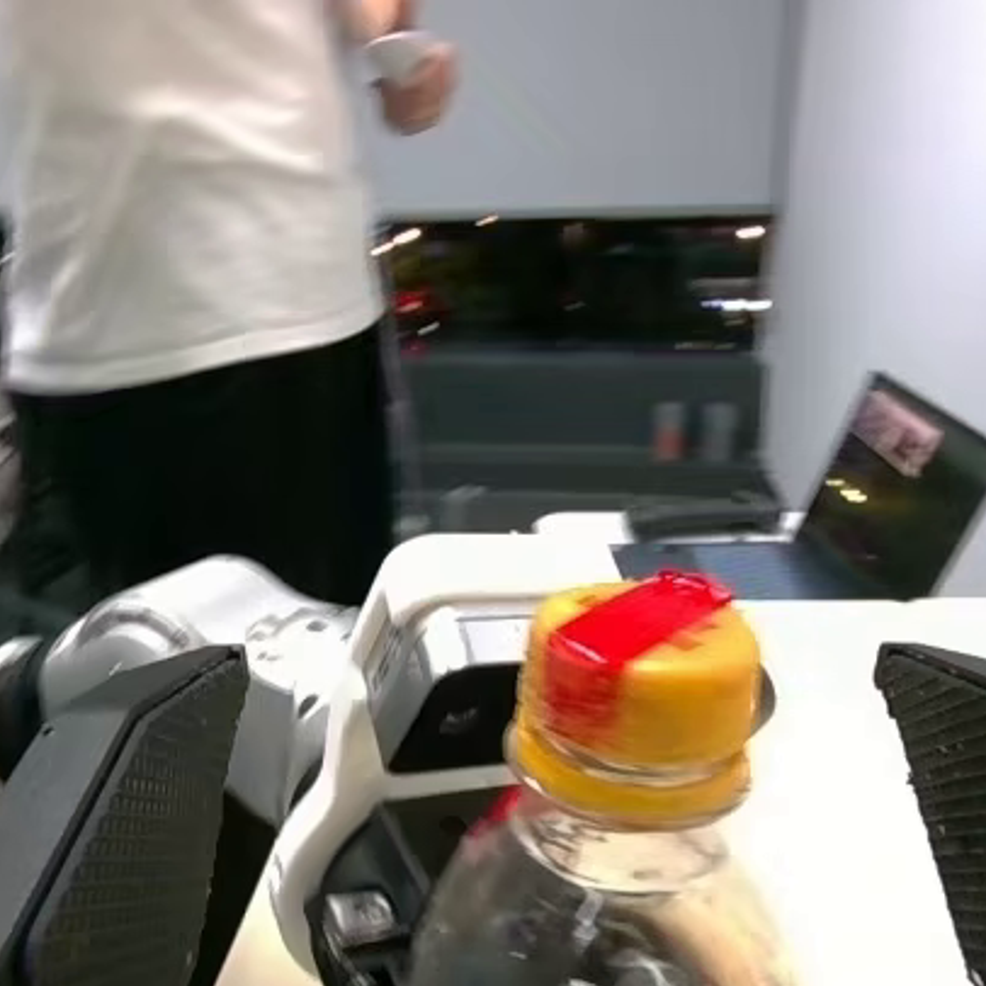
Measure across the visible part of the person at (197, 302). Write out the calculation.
Actual span ≈ 35.7 cm
Edge pixels: (3, 302), (382, 302)
Span in the image = 382 - 3 = 379 px
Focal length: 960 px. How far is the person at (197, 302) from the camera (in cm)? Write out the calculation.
Depth = focal length × actual span / span in the image = 960 × 35.7 / 379 = 90.4 cm
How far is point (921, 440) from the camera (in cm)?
95.8
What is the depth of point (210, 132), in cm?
85.7
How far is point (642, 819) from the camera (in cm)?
10.7
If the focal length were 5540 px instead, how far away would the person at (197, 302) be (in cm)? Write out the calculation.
Depth = focal length × actual span / span in the image = 5540 × 35.7 / 379 = 521.8 cm
